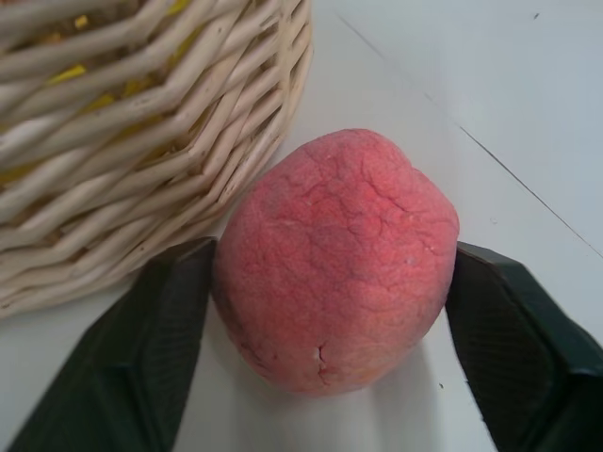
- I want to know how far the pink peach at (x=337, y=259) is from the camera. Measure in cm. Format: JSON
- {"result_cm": 7.4}
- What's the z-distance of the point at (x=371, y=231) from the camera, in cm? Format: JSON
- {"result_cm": 7.4}
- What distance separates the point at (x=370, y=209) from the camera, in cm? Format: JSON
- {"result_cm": 7.5}
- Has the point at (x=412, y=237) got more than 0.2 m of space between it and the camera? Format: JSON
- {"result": false}
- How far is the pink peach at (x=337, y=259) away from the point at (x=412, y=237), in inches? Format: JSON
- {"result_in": 0.6}
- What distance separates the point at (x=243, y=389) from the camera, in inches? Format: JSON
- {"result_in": 3.9}
